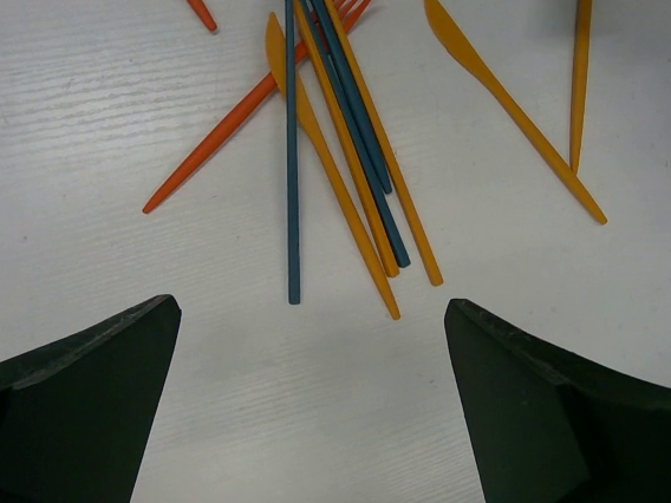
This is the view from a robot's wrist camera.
### Report the point-to-point distance between the orange knife located at (510, 100) and the point at (621, 360). In cm, please.
19.6 centimeters

### Report the point-to-point distance between the red-orange fork located at (249, 100) and the point at (264, 343). In cm, please.
13.9 centimeters

### Report the point-to-point distance between the point at (421, 249) and the point at (275, 463). In cm, please.
15.9 centimeters

### Report the point-to-point distance between the point at (226, 441) and the point at (492, 282). In cm, please.
19.2 centimeters

### Give me the depth of the orange knife located at (510, 100). In cm, please.
28.6 centimeters

### How far does the camera sit from the red-orange fork located at (249, 100)? In cm, please.
25.4 centimeters

